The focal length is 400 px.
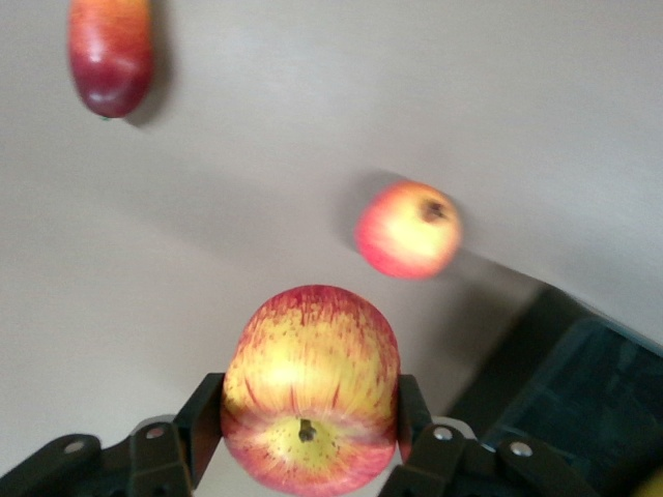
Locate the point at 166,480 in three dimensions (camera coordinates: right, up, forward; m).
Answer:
(-0.036, -0.049, 0.085)

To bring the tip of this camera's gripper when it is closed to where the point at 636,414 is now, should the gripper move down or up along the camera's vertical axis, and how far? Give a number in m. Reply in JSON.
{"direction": "down", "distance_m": 0.087}

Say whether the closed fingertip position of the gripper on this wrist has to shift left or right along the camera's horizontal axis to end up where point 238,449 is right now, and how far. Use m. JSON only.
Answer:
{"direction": "left", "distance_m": 0.023}

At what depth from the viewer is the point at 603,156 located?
320 mm

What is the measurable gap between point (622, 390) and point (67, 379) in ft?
1.985

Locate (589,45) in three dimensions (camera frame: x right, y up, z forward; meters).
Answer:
(0.194, 0.158, 0.303)

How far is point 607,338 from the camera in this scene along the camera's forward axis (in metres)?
0.355

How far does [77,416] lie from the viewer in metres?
0.502

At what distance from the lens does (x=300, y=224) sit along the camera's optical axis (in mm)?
381

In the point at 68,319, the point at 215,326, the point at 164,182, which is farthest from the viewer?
the point at 68,319

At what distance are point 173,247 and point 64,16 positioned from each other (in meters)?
0.235

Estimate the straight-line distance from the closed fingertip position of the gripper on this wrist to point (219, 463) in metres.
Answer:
0.389

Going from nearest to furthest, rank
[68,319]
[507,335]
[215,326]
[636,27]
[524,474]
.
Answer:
[524,474] < [636,27] < [507,335] < [215,326] < [68,319]

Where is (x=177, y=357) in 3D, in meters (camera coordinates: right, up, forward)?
(-0.176, -0.118, 0.449)

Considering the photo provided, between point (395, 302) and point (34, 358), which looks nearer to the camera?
point (395, 302)

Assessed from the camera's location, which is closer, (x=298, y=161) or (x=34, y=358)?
(x=298, y=161)

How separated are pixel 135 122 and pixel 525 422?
0.480 m

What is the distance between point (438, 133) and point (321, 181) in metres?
0.110

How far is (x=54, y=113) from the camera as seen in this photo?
1.311 feet

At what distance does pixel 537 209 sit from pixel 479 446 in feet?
0.906

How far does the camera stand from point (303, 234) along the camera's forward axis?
15.08 inches

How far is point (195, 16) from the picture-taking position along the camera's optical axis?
1.144 feet

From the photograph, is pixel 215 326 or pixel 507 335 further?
pixel 215 326

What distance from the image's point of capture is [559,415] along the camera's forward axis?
1.253 feet

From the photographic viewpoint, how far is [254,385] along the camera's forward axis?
131 millimetres

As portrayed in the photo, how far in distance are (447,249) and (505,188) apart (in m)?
0.090

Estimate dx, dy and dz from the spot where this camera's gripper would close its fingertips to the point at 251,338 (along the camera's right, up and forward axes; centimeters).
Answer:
(-1.9, 3.2, -2.1)
